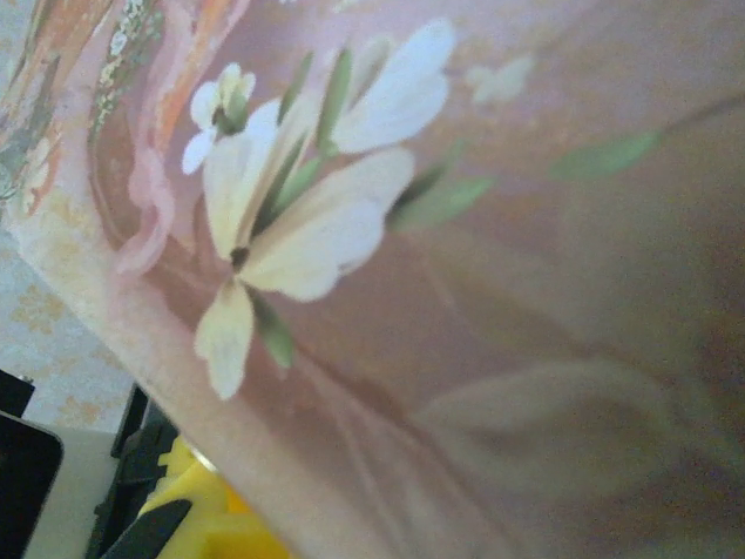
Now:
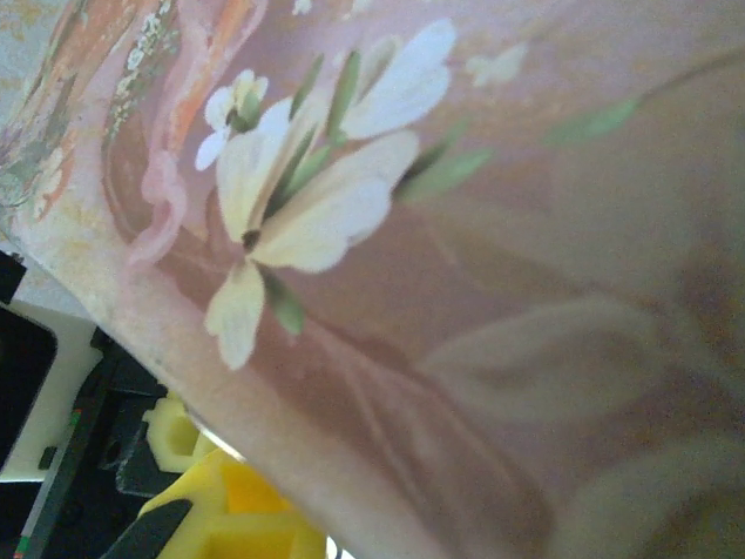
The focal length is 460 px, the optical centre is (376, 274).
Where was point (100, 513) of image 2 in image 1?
out of view
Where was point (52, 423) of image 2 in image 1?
out of view
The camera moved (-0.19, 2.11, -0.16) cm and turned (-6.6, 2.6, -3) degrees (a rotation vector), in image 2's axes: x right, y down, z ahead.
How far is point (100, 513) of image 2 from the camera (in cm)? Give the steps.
In image 1: out of view, so can't triangulate
Depth ≈ 13.6 cm
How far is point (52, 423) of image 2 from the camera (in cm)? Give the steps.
In image 1: out of view, so can't triangulate
Depth ≈ 13.8 cm
